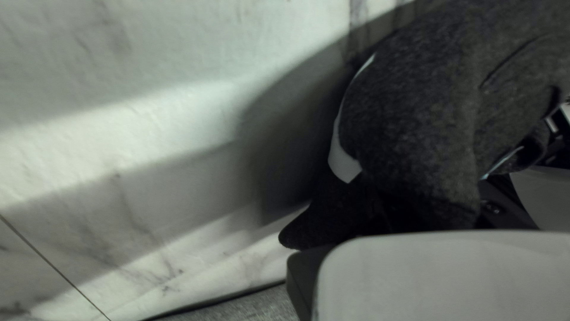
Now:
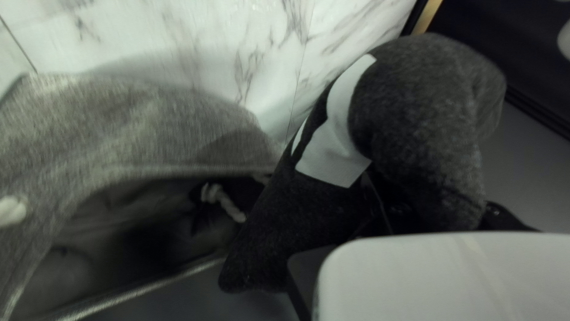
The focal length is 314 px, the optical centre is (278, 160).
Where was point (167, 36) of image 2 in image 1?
[236, 266]
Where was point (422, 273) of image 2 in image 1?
on the gripper
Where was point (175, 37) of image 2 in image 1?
[243, 264]
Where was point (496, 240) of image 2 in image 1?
on the gripper
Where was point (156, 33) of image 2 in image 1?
[227, 269]
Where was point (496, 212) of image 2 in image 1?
on the gripper
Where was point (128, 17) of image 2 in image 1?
[207, 270]
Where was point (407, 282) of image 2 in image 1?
on the gripper
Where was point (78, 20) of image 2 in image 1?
[164, 287]
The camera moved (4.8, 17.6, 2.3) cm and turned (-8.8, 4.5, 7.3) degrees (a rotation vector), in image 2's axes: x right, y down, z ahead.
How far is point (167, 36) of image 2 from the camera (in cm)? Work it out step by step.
Same point in image 1: (236, 266)
Lens distortion: small
With the camera's turn undone = (236, 266) rotated by (8.8, -4.5, -7.3) degrees = (223, 221)
Parallax in y = 221 - 36 = 185 px
Pixels from centre = 221 - 160 = 61 px
Depth = (focal length * move down - pixels from centre * move ahead) / parallax = (314 * 17.6 - 61 * 2.3) / 185 = (5526.4 - 140.3) / 185 = 5386.1 / 185 = 29.1 cm
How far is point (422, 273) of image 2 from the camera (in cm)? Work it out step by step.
Same point in image 1: it moves with the camera, so can't triangulate
Depth by eye: about 6.8 cm
